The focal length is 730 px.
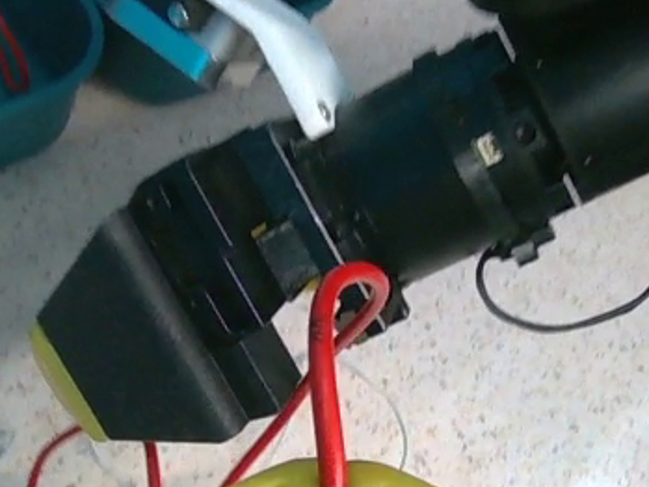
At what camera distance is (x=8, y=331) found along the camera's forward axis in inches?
12.63

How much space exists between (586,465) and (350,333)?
10.91 inches

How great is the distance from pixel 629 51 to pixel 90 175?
28.8 centimetres

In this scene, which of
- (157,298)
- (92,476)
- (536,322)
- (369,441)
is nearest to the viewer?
(157,298)

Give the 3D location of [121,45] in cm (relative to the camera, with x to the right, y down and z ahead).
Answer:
(-10.5, -10.2, 37.2)

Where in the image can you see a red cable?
(328, 370)

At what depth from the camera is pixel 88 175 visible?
0.378 metres

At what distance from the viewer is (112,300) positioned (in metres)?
0.167

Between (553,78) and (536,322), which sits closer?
(553,78)

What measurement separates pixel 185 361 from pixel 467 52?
4.11 inches

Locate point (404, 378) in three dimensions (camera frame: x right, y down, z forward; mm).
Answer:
(42, 71, 384)

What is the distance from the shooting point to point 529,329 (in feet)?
1.417

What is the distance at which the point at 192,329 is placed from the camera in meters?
0.169

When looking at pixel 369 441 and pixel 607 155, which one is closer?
pixel 607 155

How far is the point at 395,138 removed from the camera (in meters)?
0.186

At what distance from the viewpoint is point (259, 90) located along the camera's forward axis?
457 mm

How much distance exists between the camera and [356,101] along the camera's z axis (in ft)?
0.654

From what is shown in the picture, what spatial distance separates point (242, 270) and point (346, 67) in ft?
1.173
